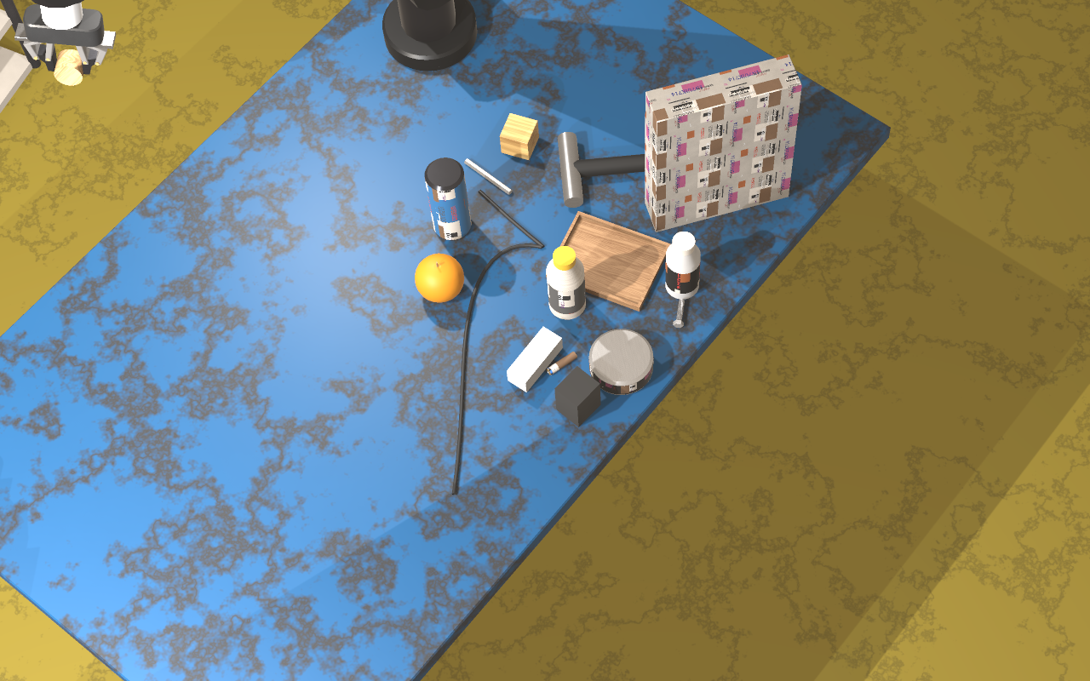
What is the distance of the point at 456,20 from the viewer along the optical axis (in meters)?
2.86

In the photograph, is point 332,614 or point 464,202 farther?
point 464,202

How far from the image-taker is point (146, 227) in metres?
2.76

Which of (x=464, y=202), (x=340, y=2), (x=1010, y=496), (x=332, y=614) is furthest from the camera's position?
(x=340, y=2)

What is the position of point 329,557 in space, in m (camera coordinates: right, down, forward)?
(-0.274, 0.278, 2.507)

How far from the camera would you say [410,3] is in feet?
9.10

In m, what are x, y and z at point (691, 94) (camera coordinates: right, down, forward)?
(0.187, -0.313, 2.501)

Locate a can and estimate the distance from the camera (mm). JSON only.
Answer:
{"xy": [621, 361], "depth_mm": 2584}

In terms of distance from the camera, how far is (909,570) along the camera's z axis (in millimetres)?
3324

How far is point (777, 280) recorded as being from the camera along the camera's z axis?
11.826ft

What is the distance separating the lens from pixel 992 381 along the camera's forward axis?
3487 mm

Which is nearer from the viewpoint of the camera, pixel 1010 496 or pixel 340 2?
pixel 1010 496

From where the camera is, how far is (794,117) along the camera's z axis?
2.56 metres

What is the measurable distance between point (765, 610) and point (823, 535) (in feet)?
0.56

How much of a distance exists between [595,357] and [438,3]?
56.2cm

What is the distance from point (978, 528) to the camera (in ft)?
11.01

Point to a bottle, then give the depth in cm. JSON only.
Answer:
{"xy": [682, 266], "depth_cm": 259.3}

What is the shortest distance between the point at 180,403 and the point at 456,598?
0.47 meters

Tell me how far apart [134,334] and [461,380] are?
457 mm
